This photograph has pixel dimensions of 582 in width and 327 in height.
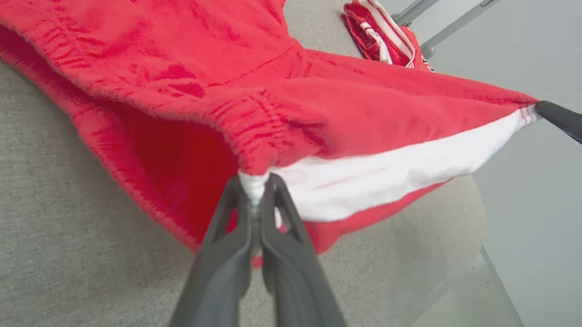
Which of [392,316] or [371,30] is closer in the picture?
[392,316]

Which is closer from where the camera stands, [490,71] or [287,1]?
[287,1]

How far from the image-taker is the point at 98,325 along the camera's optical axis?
16.0 cm

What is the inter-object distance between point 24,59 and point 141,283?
124 millimetres

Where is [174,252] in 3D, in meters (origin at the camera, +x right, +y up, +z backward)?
(-0.062, -0.048, -0.196)

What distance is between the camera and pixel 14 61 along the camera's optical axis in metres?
0.17

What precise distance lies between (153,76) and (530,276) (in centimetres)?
118.4

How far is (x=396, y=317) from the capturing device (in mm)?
310

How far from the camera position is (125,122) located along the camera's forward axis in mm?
173

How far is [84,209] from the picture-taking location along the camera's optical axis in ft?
0.56

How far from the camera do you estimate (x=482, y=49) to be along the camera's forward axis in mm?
1098

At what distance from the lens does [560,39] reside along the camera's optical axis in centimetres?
97.4

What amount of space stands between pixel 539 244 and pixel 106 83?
1172mm

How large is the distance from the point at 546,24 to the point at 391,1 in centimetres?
41.8

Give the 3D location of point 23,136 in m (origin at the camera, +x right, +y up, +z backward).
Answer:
(-0.125, 0.013, -0.165)

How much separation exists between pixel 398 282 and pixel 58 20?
0.31m

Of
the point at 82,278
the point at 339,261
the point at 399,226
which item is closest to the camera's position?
the point at 82,278

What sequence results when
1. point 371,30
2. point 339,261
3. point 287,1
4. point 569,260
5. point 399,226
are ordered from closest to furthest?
1. point 339,261
2. point 399,226
3. point 287,1
4. point 371,30
5. point 569,260

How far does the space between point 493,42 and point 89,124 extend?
116.8cm

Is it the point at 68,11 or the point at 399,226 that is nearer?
the point at 68,11

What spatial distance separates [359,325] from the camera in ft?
0.90

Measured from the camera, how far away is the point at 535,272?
1046 mm

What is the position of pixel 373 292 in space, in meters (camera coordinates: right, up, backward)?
(0.065, -0.102, -0.301)
